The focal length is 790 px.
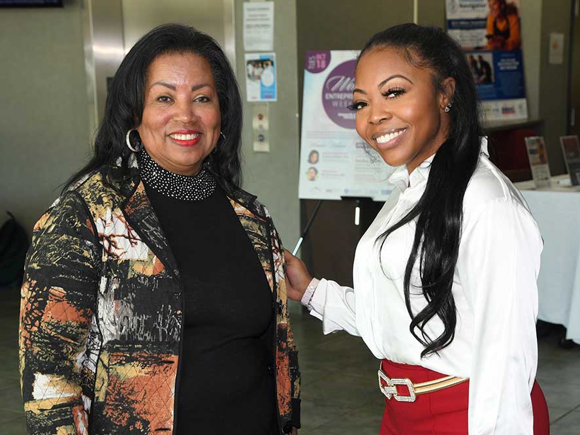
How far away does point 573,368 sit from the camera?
187 inches

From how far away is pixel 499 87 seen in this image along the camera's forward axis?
8656 mm

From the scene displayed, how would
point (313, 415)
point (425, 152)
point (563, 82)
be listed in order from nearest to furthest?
1. point (425, 152)
2. point (313, 415)
3. point (563, 82)

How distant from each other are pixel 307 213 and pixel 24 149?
3168 mm

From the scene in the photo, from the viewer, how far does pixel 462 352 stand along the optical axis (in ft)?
5.56

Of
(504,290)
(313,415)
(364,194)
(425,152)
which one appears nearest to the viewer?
(504,290)

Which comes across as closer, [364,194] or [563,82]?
[364,194]

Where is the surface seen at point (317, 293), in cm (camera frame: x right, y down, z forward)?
(8, 22, 229)

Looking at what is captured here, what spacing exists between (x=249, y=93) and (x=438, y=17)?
2.87 meters

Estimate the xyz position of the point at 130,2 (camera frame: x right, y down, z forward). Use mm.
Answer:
(-1404, -1893, 7013)

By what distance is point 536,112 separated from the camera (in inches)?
357

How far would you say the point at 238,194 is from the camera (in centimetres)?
214

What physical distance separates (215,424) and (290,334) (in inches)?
15.2

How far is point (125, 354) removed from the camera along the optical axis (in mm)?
1739

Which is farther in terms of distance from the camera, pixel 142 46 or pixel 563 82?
pixel 563 82

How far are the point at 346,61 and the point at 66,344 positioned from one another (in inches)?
171

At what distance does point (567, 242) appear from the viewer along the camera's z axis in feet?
16.7

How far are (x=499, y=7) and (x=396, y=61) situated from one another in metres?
7.44

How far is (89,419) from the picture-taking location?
69.3 inches

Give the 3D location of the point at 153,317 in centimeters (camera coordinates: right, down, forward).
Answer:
(-30, 22, 175)

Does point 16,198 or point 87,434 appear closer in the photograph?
point 87,434

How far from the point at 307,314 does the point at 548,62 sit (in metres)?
4.82

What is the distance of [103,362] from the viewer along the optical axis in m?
1.74
